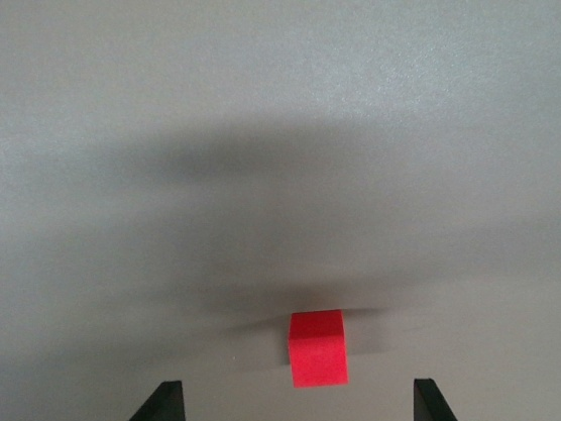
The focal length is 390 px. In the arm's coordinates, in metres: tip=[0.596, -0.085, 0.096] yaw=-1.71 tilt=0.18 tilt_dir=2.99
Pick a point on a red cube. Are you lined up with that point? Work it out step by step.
Red cube: at (317, 333)
Where the gripper would land: (307, 286)
Error right in the image ≈ 0.007 m
Error up in the image ≈ -0.020 m
Image right, in the arm's axes = (cos(yaw), sin(yaw)) = (cos(-1.71), sin(-1.71)) = (-0.139, -0.990)
Image up, in the arm's axes = (-sin(yaw), cos(yaw)) = (0.990, -0.139)
Move = error right × image right + error up × image up = 0.007 × (-0.139, -0.990) + (-0.020) × (0.990, -0.139) = (-0.021, -0.004) m
Goal = tip + move = (0.596, -0.085) + (-0.021, -0.004) = (0.575, -0.089) m
Distance to move = √((-0.021)² + (-0.004)²) = 0.021 m
Lined up (within 0.02 m)? 0.021 ≥ 0.02, so no
